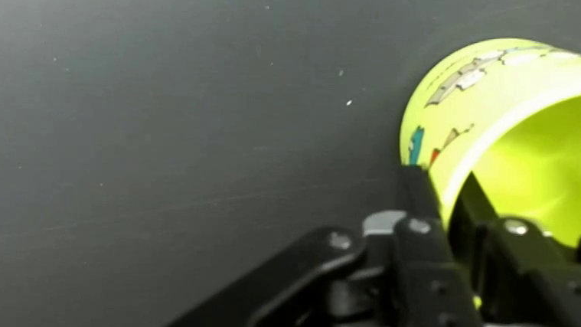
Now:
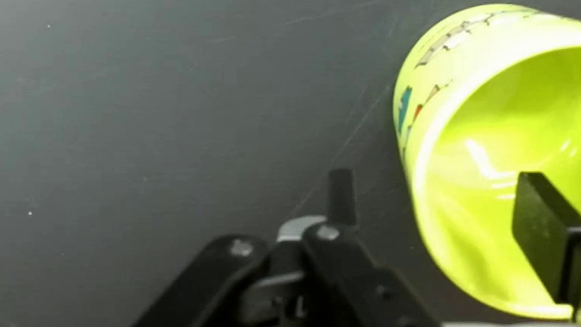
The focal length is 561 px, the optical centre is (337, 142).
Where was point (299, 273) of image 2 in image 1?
on the gripper
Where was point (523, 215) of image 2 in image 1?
moved
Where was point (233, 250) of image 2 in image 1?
on the gripper
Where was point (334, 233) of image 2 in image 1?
on the gripper
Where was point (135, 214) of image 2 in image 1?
out of view
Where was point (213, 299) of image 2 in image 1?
on the gripper
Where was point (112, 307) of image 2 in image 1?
out of view
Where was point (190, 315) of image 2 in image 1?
on the gripper
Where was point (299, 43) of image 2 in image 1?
out of view
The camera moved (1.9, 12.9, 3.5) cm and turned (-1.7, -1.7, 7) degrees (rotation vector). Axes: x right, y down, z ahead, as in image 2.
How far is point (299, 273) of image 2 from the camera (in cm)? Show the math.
Match in image 1: it moves with the camera, so can't triangulate
Depth by eye ≈ 11.8 cm
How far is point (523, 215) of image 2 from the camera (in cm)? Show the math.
Match in image 1: it moved, so can't triangulate
Depth by eye ≈ 16.2 cm
